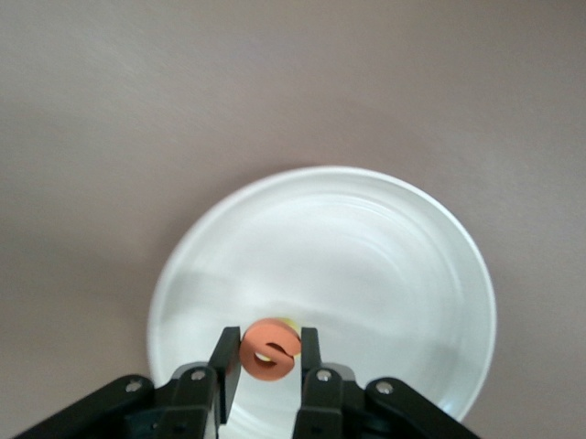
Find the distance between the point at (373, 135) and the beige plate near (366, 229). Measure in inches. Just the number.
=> 2.2
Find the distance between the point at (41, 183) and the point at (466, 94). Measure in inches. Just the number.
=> 10.0
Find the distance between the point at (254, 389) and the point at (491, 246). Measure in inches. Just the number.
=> 7.0
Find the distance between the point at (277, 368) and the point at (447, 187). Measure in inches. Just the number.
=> 5.9
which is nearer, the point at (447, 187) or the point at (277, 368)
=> point at (277, 368)
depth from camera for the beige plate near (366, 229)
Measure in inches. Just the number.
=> 8.4
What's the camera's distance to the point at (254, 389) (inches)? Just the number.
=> 8.7
